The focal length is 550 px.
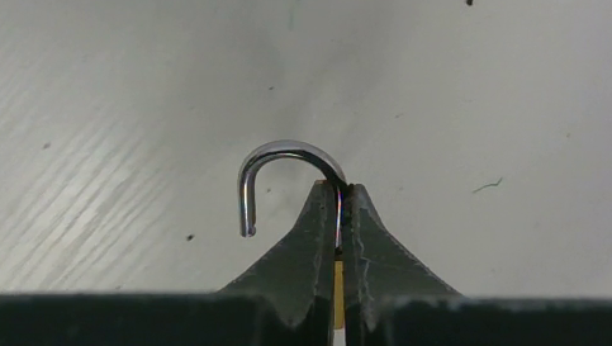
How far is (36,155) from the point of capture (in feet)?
0.662

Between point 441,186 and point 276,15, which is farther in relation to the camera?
point 441,186

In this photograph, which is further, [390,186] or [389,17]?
[390,186]

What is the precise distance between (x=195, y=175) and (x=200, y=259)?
0.038 meters

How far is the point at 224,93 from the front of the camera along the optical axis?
8.28 inches

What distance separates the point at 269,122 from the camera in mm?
220

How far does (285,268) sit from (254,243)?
152mm

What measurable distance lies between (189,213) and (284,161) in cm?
4.3

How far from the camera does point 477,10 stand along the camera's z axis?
0.736 feet

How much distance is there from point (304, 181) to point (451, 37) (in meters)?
0.088

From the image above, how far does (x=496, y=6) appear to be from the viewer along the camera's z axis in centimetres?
22.6

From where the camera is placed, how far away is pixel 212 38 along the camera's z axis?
201 mm

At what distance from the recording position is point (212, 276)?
241 mm

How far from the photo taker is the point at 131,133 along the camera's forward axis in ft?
0.681

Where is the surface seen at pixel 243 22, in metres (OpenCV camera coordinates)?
(-0.023, -0.056, 0.202)

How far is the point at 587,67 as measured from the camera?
0.251 meters

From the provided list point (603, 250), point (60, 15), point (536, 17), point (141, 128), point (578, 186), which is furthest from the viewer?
point (603, 250)

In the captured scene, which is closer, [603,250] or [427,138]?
[427,138]

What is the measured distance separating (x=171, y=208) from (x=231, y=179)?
0.026 metres

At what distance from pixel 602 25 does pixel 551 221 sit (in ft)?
0.338

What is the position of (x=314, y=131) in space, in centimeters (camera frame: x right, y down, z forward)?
(0.4, -1.8, 22.7)

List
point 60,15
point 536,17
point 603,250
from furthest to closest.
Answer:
point 603,250, point 536,17, point 60,15

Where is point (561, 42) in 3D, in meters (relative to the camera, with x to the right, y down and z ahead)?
(0.119, -0.060, 0.242)
